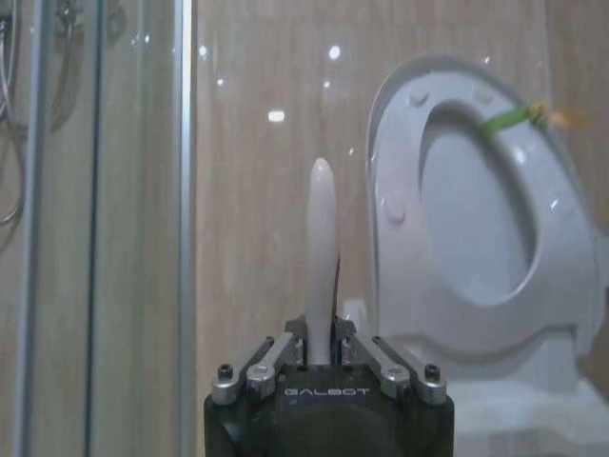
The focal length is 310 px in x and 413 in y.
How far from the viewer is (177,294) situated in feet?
2.818

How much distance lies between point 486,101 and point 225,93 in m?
0.701

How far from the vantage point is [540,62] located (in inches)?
38.41

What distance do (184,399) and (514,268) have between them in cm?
82.1

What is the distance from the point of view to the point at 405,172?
0.573 m

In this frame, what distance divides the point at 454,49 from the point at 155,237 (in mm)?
969

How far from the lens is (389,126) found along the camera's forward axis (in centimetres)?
62.2

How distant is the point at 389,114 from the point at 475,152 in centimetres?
19.0

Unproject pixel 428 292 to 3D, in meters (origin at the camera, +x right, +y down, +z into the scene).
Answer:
(0.202, 0.079, 0.517)

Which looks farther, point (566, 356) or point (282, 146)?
point (282, 146)

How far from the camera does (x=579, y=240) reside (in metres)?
0.529

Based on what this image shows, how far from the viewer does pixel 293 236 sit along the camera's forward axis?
89.4 cm

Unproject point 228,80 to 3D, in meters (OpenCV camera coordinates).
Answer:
(-0.241, -0.343, 0.946)

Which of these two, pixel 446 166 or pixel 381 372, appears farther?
pixel 446 166

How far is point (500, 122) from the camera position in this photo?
624 millimetres

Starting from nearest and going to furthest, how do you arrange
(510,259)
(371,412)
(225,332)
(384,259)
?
(371,412)
(384,259)
(510,259)
(225,332)

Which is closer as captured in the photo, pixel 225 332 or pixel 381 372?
pixel 381 372

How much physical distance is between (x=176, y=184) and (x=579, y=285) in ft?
2.980

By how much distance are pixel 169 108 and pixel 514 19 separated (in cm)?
107.9

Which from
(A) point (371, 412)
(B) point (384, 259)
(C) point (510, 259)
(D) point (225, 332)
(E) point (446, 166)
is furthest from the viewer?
(D) point (225, 332)

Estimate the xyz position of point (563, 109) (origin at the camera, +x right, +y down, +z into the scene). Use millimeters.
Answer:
(762, -267, 915)

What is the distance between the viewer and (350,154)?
0.925 metres

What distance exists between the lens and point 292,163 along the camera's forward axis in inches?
36.16
